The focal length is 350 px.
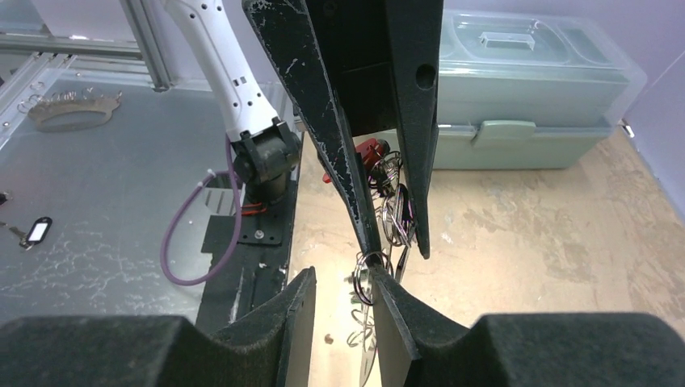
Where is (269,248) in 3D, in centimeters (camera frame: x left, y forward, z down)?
(12.1, 53.2, 7.7)

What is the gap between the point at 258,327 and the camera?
7.5cm

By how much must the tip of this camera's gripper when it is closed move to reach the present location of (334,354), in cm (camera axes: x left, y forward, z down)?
(1.7, 30.6, 17.7)

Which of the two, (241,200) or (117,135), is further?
(117,135)

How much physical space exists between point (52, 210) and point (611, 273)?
0.888 metres

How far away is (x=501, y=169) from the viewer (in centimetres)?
67.0

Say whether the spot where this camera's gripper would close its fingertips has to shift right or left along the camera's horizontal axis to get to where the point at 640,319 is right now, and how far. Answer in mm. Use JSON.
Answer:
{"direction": "right", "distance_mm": 30}

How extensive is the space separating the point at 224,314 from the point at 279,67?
0.416 metres

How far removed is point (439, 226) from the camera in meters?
0.585

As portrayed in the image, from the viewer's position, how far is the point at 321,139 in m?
0.144

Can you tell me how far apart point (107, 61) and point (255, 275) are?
24.75 inches

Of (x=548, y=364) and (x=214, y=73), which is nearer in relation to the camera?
(x=548, y=364)

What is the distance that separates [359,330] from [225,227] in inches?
10.00

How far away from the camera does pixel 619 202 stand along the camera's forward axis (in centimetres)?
65.3

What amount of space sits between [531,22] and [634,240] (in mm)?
418

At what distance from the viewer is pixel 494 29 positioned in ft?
1.858

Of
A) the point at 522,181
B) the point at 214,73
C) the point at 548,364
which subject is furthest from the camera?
the point at 522,181

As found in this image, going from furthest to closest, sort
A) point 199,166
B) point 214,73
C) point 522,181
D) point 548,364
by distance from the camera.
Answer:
1. point 522,181
2. point 199,166
3. point 214,73
4. point 548,364

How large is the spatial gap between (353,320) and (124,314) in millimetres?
302

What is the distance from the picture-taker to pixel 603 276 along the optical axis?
0.557 m

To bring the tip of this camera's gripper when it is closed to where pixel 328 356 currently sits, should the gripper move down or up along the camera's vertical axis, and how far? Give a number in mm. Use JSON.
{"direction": "down", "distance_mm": 179}

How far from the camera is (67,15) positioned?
77.6 centimetres

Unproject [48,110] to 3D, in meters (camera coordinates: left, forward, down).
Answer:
(0.566, 0.652, -0.166)

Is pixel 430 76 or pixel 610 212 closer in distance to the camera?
pixel 430 76

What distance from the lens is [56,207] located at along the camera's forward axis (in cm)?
53.8

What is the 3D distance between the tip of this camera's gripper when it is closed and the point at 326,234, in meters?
0.413

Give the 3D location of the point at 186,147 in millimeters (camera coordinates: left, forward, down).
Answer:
(295, 632, -91)
